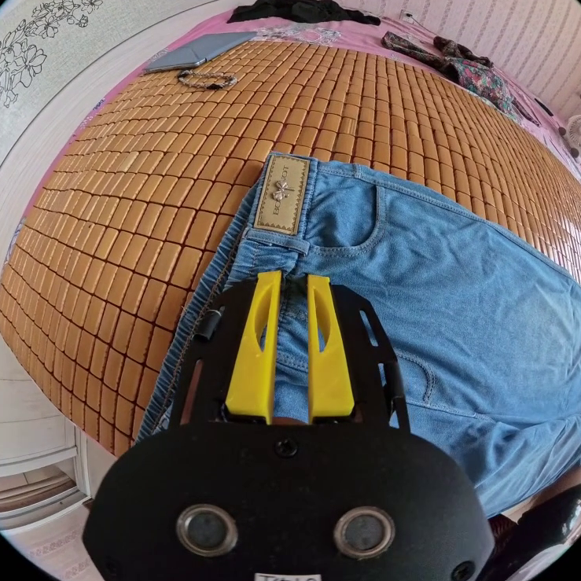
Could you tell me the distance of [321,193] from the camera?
0.187 meters

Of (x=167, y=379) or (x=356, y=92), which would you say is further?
(x=356, y=92)

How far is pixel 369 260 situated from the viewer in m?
0.171

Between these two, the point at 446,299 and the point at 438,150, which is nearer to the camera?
the point at 446,299

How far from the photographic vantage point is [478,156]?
0.706ft

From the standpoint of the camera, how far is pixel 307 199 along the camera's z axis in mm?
180

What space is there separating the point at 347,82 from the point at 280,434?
43.7 centimetres

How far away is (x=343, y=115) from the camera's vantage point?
0.747 feet

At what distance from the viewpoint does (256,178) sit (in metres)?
0.201

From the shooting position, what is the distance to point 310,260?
0.564ft

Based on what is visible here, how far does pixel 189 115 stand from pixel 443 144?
1.181 ft

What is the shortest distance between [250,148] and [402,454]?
0.271 m

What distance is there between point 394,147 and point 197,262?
0.831 ft

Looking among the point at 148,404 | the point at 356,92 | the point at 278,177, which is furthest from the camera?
the point at 356,92

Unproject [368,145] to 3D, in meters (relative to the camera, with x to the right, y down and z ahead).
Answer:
(0.091, -0.168, 0.213)

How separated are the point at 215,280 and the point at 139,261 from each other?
8.5 centimetres

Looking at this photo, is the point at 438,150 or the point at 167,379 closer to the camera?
the point at 167,379

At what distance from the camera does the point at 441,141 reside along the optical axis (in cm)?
21.8

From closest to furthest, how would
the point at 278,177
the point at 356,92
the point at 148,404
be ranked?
1. the point at 148,404
2. the point at 278,177
3. the point at 356,92

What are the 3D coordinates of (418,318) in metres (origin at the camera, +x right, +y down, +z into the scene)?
(0.103, 0.023, 0.160)

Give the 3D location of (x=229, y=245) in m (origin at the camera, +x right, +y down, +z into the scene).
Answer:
(-0.051, -0.037, 0.180)

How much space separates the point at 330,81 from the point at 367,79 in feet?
0.247

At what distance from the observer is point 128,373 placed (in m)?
0.158
